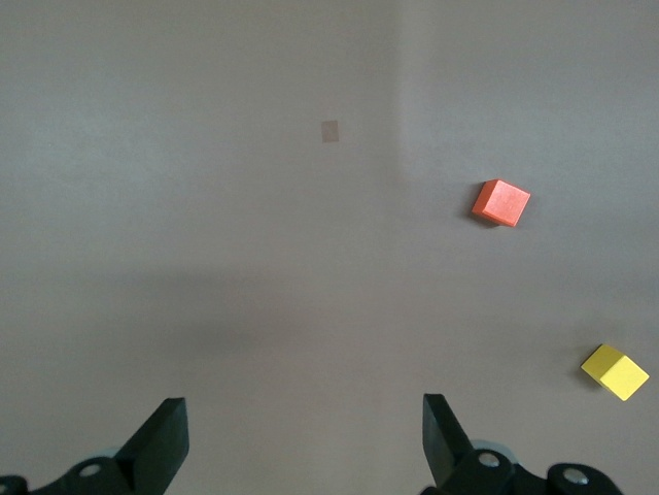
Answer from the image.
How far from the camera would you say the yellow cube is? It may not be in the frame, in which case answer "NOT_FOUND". Approximately 553 millimeters.
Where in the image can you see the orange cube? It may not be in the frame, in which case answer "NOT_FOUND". (501, 201)
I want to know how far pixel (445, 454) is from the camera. Approximately 121 millimeters.
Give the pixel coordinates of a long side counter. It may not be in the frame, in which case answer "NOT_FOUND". NOT_FOUND
